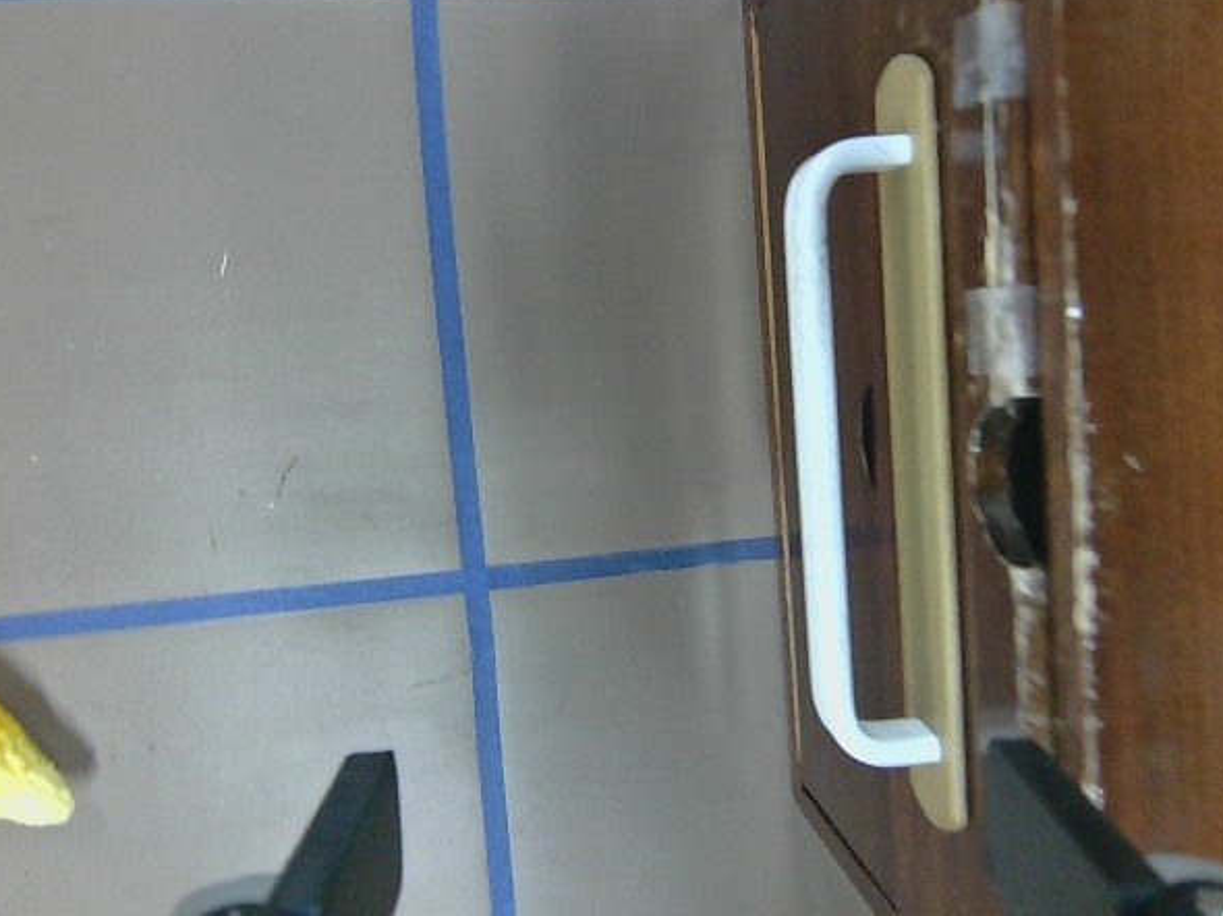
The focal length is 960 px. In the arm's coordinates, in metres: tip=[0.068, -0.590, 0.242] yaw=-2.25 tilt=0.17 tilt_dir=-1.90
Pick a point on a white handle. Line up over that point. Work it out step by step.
White handle: pixel (902, 740)
Where the gripper would land: (549, 529)
Error right in the image ≈ 0.079 m
Error up in the image ≈ -0.034 m
Image right, in the arm's axes = (cos(yaw), sin(yaw)) = (cos(-2.25), sin(-2.25)) = (-0.628, -0.778)
Image up, in the arm's axes = (-sin(yaw), cos(yaw)) = (0.778, -0.628)
Move = error right * image right + error up * image up = 0.079 * (-0.628, -0.778) + (-0.034) * (0.778, -0.628) = (-0.076, -0.040) m
Goal = tip + move = (0.068, -0.590) + (-0.076, -0.040) = (-0.008, -0.630) m
Distance to move = sqrt((-0.076)^2 + (-0.040)^2) = 0.086 m
Lined up already (within 0.02 m)? 0.086 >= 0.02, so no
